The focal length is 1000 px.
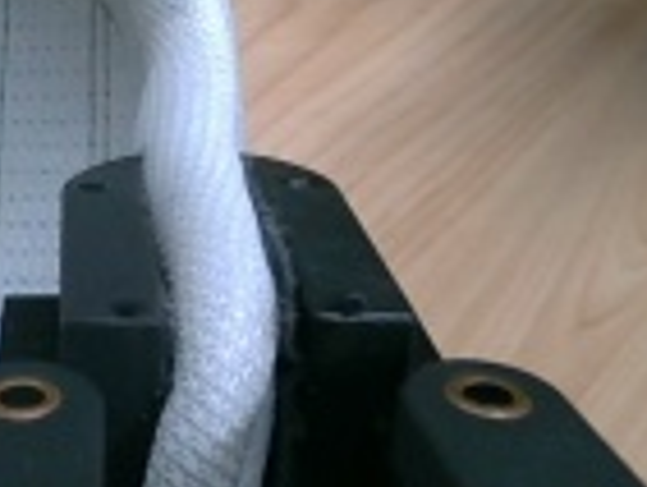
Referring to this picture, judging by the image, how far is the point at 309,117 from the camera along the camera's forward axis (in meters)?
0.30

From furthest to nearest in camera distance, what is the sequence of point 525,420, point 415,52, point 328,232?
point 415,52, point 328,232, point 525,420

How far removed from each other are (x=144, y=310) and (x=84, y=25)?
0.330 ft

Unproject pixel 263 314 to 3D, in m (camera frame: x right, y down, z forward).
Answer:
(-0.005, 0.006, 0.085)

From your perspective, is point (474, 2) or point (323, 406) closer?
point (323, 406)

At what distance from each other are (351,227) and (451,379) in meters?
0.02

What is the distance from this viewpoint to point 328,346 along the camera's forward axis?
8.2 centimetres

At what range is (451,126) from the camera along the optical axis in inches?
12.93

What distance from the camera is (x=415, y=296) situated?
290mm

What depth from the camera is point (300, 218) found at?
0.324 ft

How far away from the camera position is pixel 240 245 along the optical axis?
0.09 meters

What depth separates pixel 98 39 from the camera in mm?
168

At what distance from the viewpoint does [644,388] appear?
0.31 meters

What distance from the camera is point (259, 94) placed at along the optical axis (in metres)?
0.30

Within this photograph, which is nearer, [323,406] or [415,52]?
[323,406]

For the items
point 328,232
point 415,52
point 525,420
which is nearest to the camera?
point 525,420

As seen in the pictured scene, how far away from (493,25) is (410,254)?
4.20 inches

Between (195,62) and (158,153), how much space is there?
11 mm

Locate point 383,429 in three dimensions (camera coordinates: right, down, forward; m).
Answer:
(0.004, 0.015, 0.085)

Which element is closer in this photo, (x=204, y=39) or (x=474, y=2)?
(x=204, y=39)

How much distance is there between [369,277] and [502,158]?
24.9 centimetres

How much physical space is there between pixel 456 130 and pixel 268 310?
0.25m

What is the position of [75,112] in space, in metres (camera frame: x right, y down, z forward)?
(-0.042, -0.022, 0.164)
